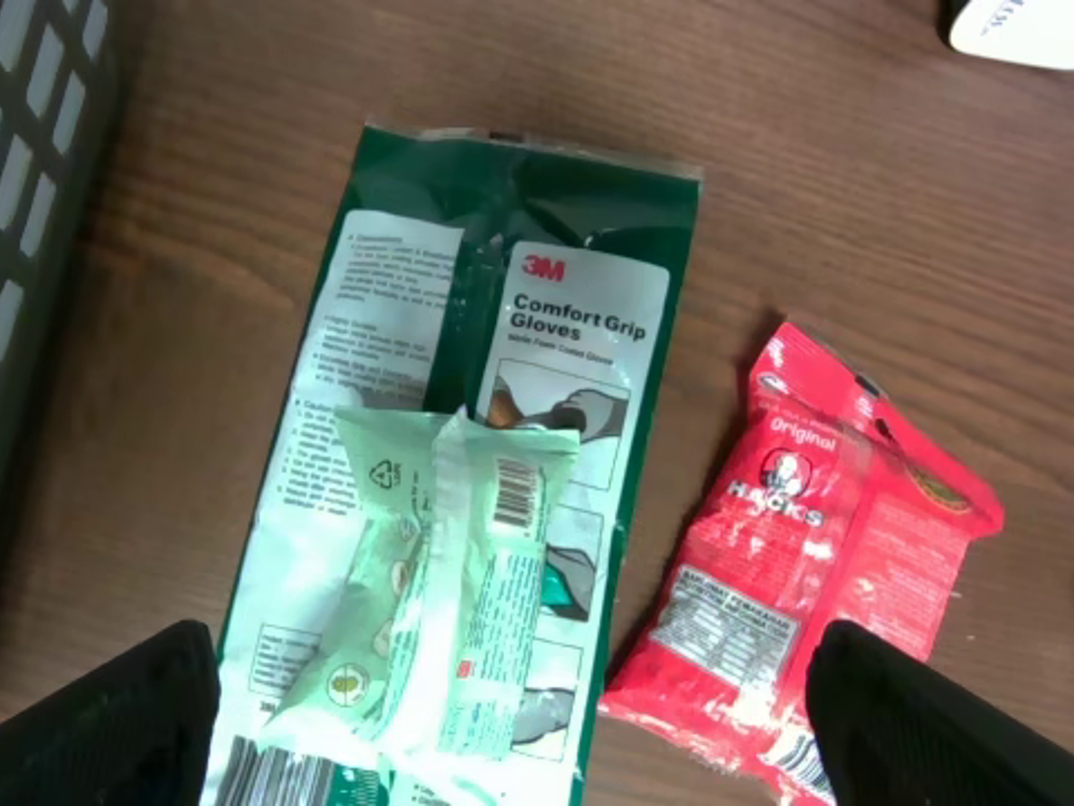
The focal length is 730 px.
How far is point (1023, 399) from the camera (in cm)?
32.1
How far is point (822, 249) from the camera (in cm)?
32.1
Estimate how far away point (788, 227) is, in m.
0.32
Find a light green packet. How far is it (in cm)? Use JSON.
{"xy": [403, 695], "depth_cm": 21.6}
